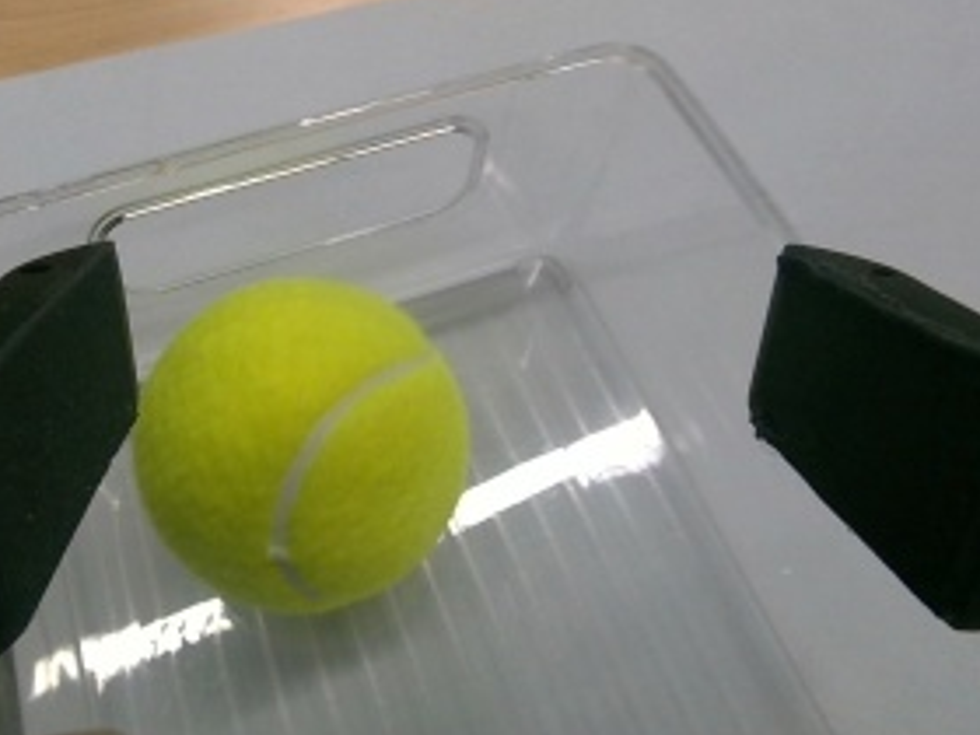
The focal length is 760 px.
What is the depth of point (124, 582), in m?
0.179
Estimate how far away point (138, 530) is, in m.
0.186
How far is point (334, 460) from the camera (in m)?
0.140
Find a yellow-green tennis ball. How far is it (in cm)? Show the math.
Pixel: (299, 435)
Endpoints: (301, 281), (301, 610)
Size in pixels = 610 - 281 = 329 px
Actual size ≈ 6.6 cm
Depth = focal length · actual size / size in pixels = 760 · 6.6 / 329 = 15.2 cm
